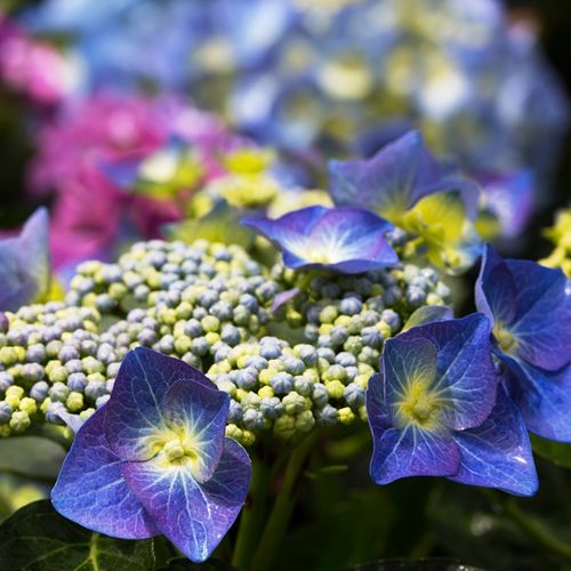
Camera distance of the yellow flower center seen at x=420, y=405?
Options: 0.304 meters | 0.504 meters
0.304 meters
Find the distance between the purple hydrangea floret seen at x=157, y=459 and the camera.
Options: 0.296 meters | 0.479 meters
0.296 meters
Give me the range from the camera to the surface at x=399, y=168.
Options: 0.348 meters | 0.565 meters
0.348 meters
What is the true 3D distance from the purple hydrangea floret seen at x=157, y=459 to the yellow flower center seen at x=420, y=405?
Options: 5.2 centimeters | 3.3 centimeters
5.2 centimeters
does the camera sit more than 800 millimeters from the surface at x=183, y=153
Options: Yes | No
No
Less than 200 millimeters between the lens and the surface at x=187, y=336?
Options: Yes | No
No
